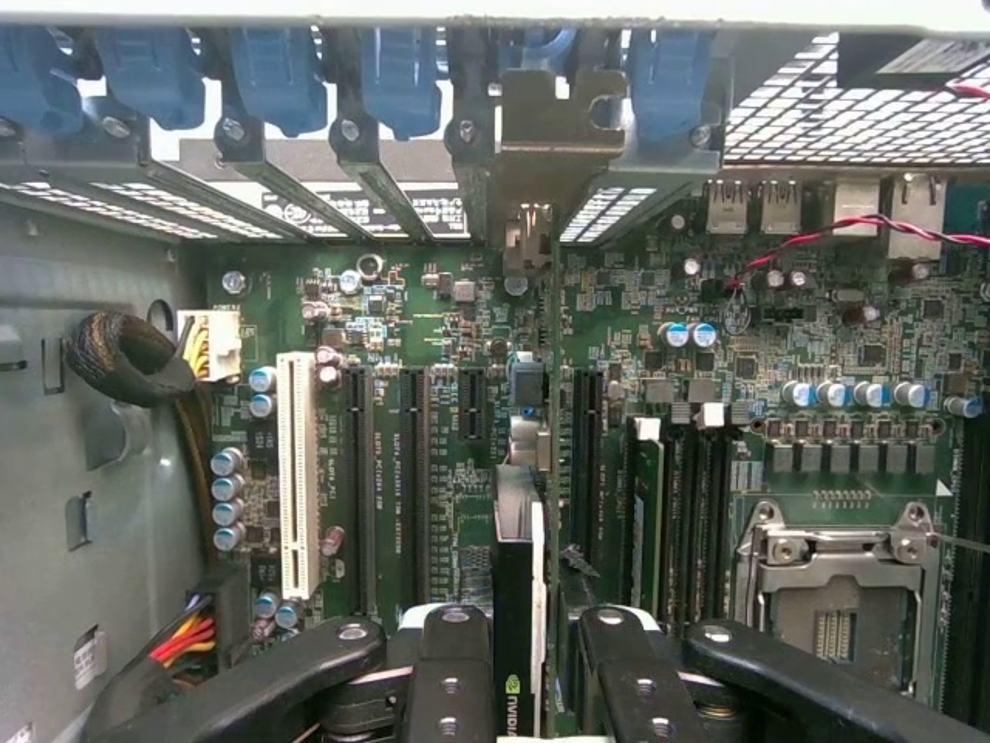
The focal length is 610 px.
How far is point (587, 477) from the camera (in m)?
0.22
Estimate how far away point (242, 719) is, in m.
0.08
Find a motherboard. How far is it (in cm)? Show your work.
Position in the image: (737, 448)
Edge pixels: (215, 463), (961, 442)
Size in the image = sqrt((961 - 215)**2 + (463 - 442)**2) = 746 px
Physical size ~ 27.1 cm
Distance from the camera = focal length * physical size / size in the image = 610 * 27.1 / 746 = 22.2 cm
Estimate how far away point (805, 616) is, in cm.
22.4
